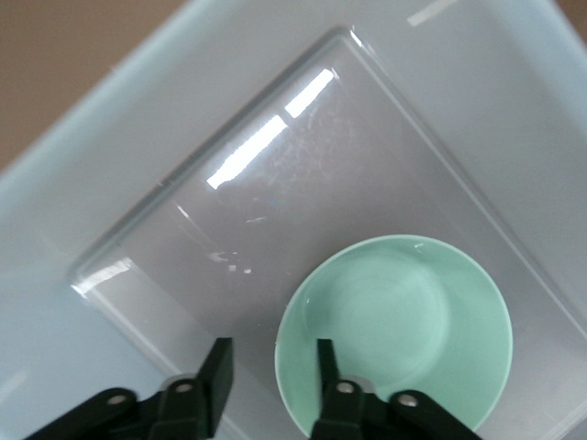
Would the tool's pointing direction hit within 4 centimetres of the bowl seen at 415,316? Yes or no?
No
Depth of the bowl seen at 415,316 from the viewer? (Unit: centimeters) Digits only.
22.2
